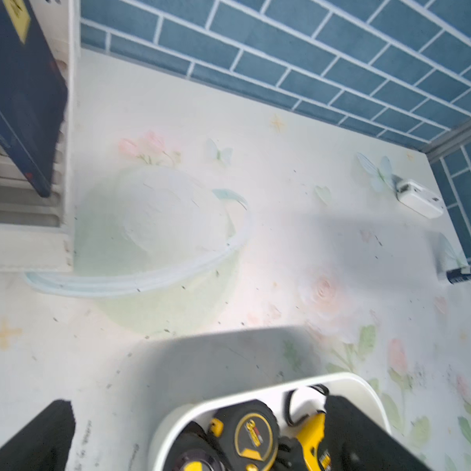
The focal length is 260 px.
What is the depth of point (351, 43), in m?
0.400
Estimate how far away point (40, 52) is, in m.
0.240
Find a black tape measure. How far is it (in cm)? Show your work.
Location: (243, 430)
Edge pixels: (208, 435), (278, 435)
Size in pixels = 278 - 208 = 70 px
Real size ≈ 6.7 cm
Distance from the camera = focal length · real size / size in pixels = 260 · 6.7 / 70 = 24.9 cm
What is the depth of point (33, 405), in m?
0.214
